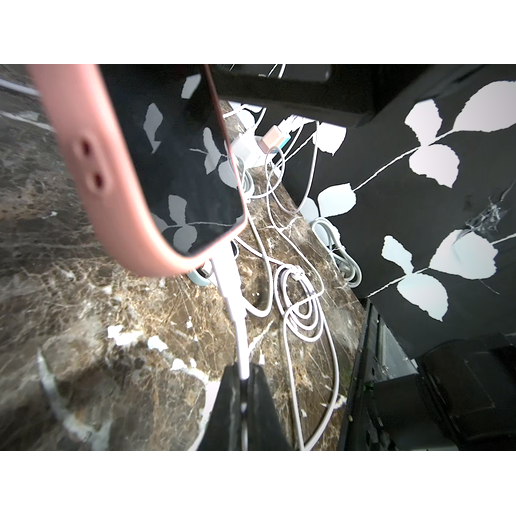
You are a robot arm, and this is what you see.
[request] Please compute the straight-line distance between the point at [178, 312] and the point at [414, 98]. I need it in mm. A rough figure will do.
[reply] Looks like 163 mm.
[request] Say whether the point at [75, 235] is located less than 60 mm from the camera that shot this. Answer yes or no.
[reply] no
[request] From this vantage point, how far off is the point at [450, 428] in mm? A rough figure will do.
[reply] The depth is 214 mm.
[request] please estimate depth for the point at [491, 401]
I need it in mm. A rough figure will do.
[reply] That's 197 mm.
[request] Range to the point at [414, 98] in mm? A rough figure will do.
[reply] 70 mm or so.
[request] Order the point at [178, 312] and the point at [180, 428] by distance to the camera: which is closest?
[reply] Going with the point at [180, 428].
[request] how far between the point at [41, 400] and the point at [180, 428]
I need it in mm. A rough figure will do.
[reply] It's about 69 mm.
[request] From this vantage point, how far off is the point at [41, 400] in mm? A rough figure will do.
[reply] I'd estimate 89 mm.
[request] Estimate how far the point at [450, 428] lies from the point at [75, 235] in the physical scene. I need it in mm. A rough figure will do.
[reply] They're about 342 mm apart.
